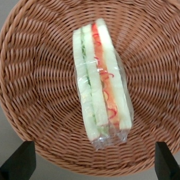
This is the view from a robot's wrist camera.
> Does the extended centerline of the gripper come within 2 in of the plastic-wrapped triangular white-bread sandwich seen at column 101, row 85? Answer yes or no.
Yes
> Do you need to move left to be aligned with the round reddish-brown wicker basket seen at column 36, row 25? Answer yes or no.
Yes
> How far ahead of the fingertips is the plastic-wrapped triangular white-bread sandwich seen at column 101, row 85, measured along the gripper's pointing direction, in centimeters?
6.5 cm
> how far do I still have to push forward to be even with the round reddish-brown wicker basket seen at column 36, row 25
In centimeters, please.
13.3 cm
